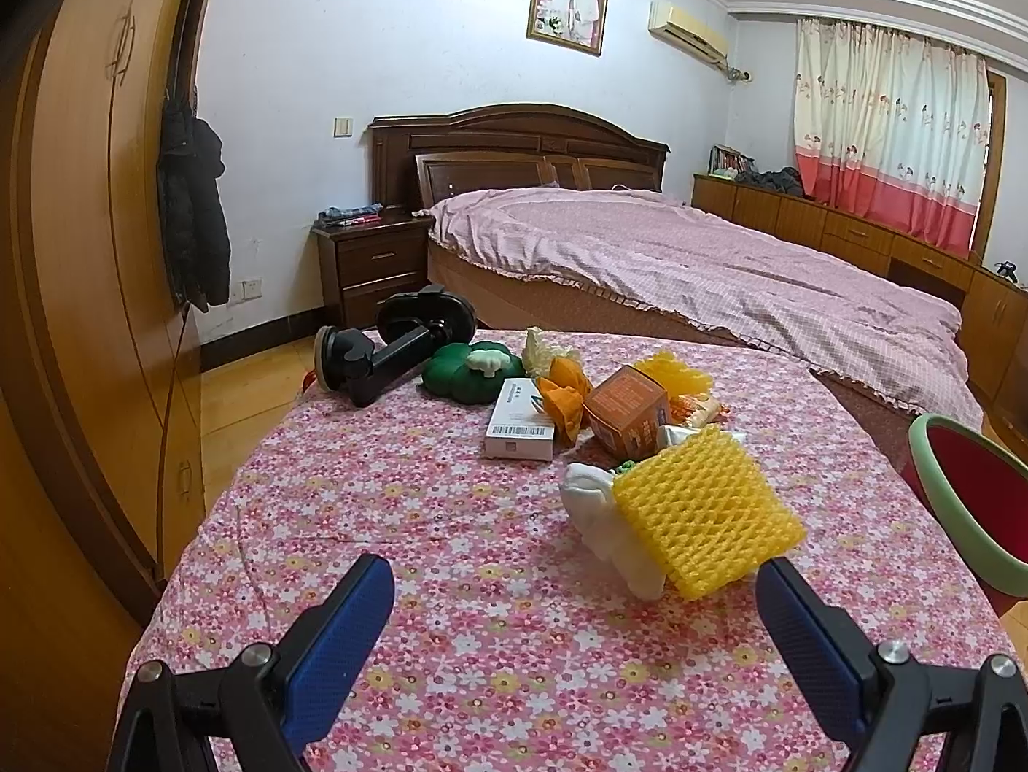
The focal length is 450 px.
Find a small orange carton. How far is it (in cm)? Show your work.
Pixel: (625, 408)
Opposite edges: (600, 384), (656, 440)
Apparent span = √((656 − 600)² + (440 − 384)²) = 79 px
True span ≈ 5.7 cm
Depth = focal length × true span ÷ apparent span = 450 × 5.7 ÷ 79 = 32.5 cm
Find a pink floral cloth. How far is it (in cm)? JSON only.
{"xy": [536, 731], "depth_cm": 16.4}
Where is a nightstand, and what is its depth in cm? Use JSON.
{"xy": [366, 263], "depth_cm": 153.0}
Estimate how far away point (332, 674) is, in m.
0.071
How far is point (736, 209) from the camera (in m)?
3.014
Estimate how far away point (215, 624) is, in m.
0.171
